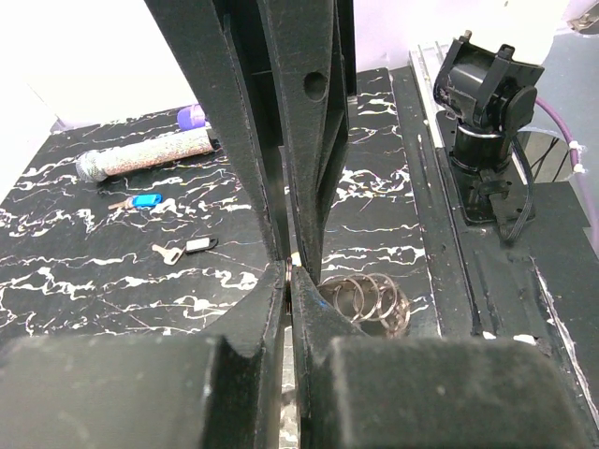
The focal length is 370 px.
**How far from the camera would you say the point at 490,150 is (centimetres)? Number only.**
40.5

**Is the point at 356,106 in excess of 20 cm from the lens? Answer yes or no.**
Yes

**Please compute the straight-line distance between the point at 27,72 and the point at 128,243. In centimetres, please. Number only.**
48.5

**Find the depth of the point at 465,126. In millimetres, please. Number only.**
400

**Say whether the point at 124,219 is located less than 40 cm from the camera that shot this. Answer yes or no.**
No

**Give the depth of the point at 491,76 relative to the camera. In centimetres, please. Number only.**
33.1

